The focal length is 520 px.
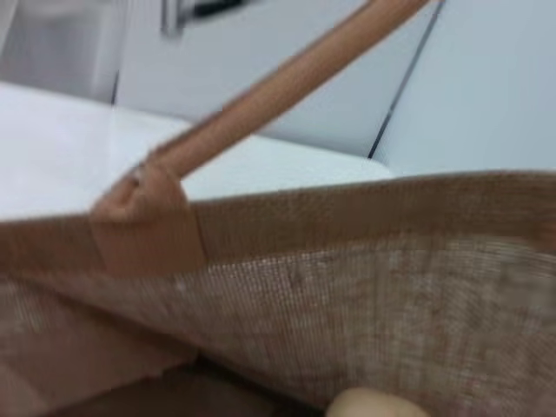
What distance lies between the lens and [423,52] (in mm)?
770

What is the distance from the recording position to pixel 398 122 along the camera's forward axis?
2.686 ft

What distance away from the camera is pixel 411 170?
0.775 m

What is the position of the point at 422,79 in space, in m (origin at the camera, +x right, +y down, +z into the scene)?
(0.201, -0.189, 0.768)

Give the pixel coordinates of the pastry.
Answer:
(373, 405)

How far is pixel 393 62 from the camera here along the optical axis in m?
0.782

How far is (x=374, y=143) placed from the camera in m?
0.860

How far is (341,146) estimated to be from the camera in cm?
85.2

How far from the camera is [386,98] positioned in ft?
2.677

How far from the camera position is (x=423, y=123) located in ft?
2.490
